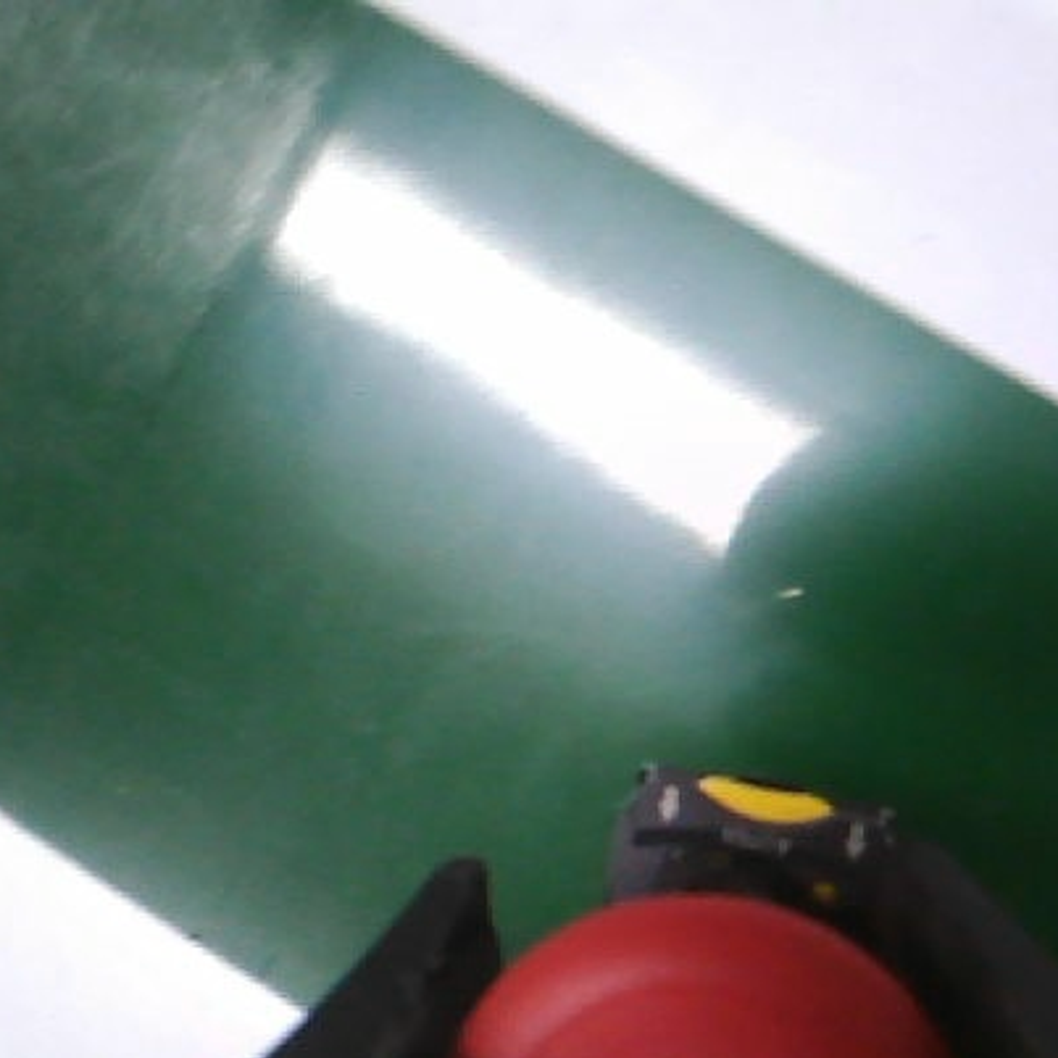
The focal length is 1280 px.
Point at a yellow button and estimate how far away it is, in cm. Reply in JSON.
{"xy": [767, 804], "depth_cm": 11.3}
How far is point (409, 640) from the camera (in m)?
0.208
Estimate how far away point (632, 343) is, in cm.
19.9
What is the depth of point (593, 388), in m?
0.200
